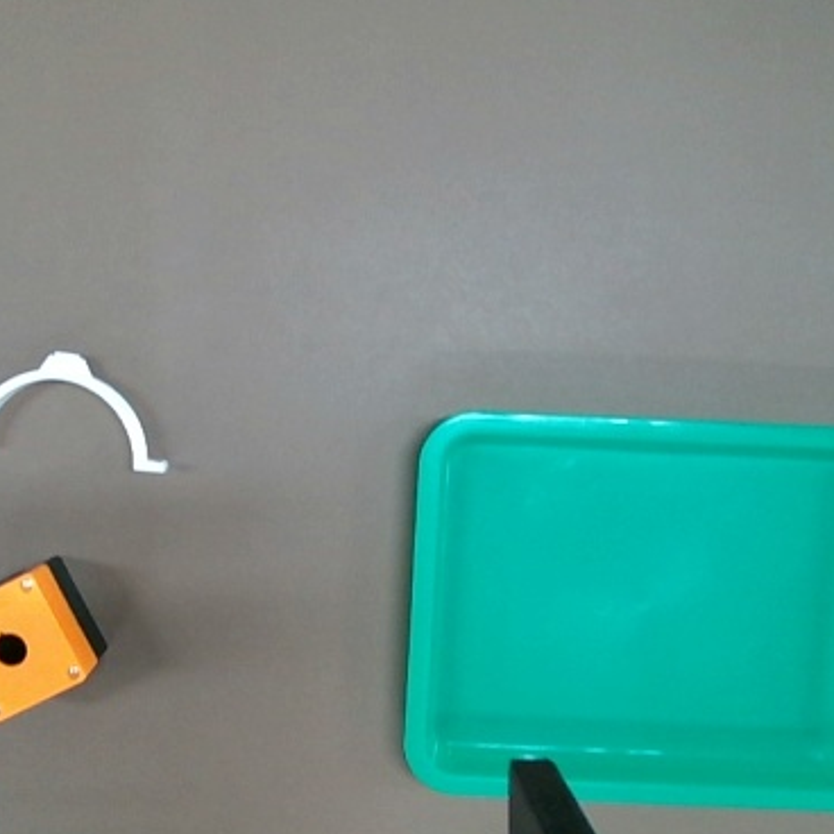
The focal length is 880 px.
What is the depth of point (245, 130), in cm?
58.9
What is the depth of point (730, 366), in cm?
59.7
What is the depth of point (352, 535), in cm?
61.4
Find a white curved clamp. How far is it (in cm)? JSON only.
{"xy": [64, 366], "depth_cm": 59.4}
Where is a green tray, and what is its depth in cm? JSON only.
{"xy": [662, 603], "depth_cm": 61.2}
